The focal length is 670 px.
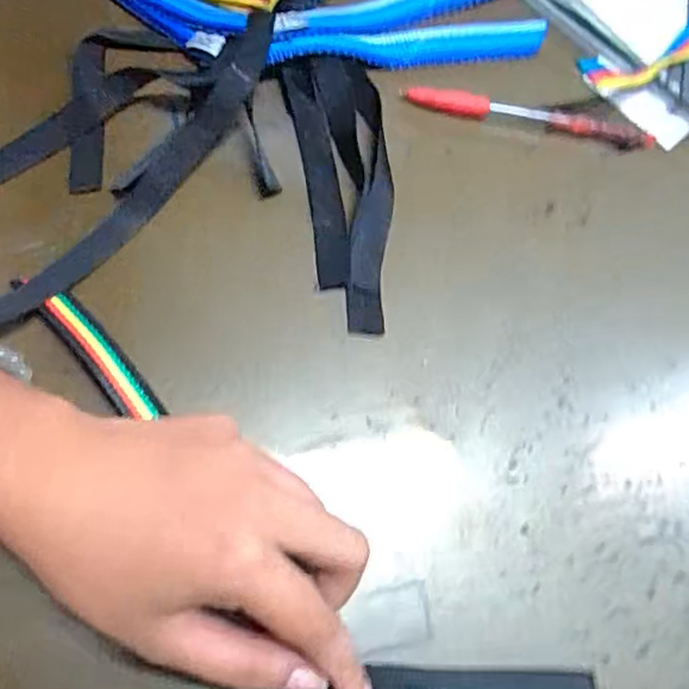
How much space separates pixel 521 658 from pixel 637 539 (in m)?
0.070

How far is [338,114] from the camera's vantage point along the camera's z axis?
33.9 centimetres

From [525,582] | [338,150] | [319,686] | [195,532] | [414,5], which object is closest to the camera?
[195,532]

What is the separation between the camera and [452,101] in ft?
1.193

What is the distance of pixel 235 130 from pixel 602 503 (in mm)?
239

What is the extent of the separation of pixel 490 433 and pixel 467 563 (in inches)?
2.14

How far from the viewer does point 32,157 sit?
0.311 meters

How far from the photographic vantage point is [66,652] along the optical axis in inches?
10.21

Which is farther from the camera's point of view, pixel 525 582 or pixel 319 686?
pixel 525 582

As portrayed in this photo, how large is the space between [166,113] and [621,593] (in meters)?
0.298

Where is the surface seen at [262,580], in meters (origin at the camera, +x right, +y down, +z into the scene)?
(-0.028, 0.073, 0.221)

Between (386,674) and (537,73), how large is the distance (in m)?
0.318

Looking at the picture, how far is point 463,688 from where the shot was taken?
0.900 ft

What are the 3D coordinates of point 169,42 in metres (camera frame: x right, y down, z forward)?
(-0.100, -0.172, 0.350)

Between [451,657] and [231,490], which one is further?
[451,657]

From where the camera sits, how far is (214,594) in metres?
0.222

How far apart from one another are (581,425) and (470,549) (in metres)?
0.075

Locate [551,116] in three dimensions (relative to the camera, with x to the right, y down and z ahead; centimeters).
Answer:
(11.0, -12.6, 36.8)

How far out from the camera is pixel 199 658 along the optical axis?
9.26 inches

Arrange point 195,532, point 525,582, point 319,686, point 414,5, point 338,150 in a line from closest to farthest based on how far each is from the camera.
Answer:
point 195,532 → point 319,686 → point 525,582 → point 338,150 → point 414,5

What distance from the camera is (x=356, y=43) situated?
363 millimetres

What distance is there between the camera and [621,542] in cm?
30.4

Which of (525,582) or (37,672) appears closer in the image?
(37,672)
